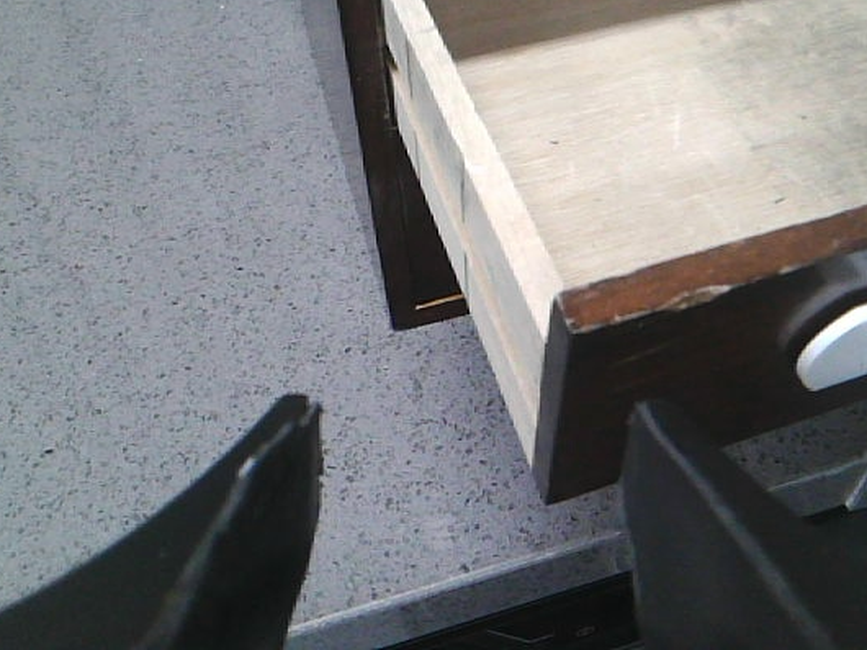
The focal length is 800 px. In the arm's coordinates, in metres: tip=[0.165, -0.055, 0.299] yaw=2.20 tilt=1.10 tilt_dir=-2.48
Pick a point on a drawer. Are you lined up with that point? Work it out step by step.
Drawer: at (687, 128)
Where the gripper would land if lowered vertically: below the image
Gap right in the image ≈ 0.073 m
Gap up in the image ≈ 0.165 m
Image right, in the arm's axes = (cos(yaw), sin(yaw)) = (cos(2.20), sin(2.20)) = (-0.589, 0.808)
Image up, in the arm's axes = (-sin(yaw), cos(yaw)) = (-0.808, -0.589)
Move = gap right × image right + gap up × image up = 0.073 × (-0.589, 0.808) + 0.165 × (-0.808, -0.589) = (-0.176, -0.038) m
Target = tip + move = (0.165, -0.055) + (-0.176, -0.038) = (-0.011, -0.093) m
Length of the move = √((-0.176)² + (-0.038)²) = 0.180 m
Lined up (within 0.02 m)? 0.180 ≥ 0.02, so no
